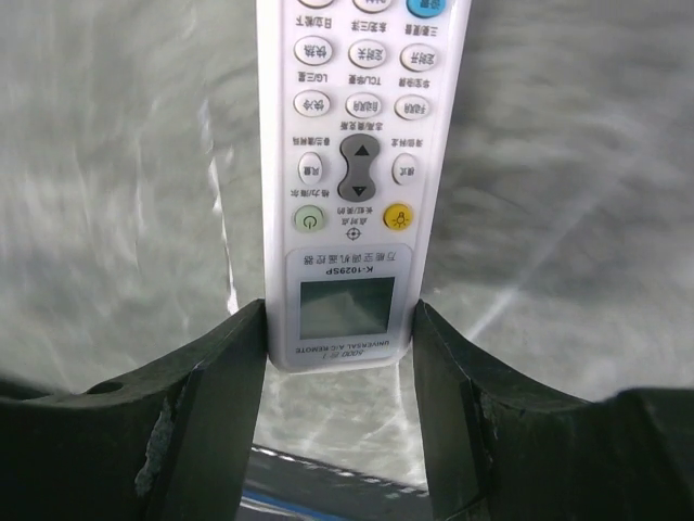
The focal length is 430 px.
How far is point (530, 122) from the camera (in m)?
0.13
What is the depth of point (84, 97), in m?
0.16
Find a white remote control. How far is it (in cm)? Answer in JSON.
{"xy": [358, 75], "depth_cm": 10.0}
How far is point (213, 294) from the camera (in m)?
0.21
